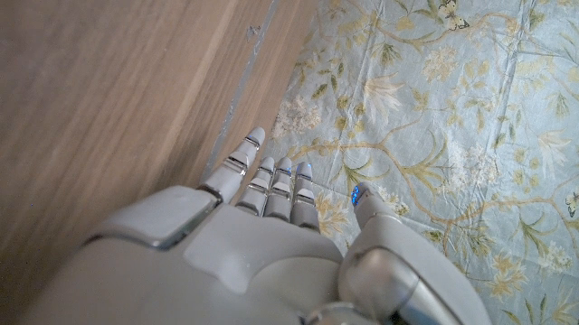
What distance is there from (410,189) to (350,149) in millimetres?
164

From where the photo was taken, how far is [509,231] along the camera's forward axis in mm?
471

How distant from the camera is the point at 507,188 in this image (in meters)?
0.473

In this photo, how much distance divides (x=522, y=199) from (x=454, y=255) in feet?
0.670

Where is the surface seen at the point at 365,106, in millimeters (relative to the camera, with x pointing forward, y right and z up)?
(491, 178, 141)

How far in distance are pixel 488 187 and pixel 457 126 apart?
0.489 feet

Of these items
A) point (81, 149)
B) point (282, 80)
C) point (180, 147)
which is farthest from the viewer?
point (282, 80)

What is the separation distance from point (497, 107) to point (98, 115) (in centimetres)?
69.6

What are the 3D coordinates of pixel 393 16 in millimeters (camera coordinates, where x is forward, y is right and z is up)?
(511, 254, 359)

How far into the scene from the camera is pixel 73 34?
7.7 cm

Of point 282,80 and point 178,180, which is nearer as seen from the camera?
point 178,180

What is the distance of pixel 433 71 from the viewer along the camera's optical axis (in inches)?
18.93

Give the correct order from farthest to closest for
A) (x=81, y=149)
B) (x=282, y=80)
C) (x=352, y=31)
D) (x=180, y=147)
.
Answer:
(x=352, y=31)
(x=282, y=80)
(x=180, y=147)
(x=81, y=149)

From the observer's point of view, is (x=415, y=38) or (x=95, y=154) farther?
(x=415, y=38)

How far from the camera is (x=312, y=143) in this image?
0.497 metres

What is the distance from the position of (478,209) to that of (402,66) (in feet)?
1.184

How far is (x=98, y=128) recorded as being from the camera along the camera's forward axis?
0.097 meters

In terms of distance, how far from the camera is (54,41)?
0.239 feet

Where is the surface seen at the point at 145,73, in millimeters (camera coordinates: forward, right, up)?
(112, -83, 49)

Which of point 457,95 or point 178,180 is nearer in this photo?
point 178,180

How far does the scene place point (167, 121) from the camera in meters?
0.141

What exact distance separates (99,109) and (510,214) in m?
0.721

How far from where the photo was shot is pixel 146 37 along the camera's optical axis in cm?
10.6
